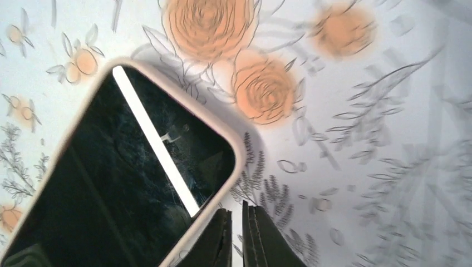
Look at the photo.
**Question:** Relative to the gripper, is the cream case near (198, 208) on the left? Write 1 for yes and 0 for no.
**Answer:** 1

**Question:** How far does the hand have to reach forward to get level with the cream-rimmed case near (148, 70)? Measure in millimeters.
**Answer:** 30 mm.

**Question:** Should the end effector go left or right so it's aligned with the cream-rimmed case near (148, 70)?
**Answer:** Left.

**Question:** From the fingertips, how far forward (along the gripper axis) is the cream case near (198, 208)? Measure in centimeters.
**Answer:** 0.8 cm.

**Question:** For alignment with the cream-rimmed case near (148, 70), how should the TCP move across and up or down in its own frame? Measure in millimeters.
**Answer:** Left by 40 mm; up by 53 mm.

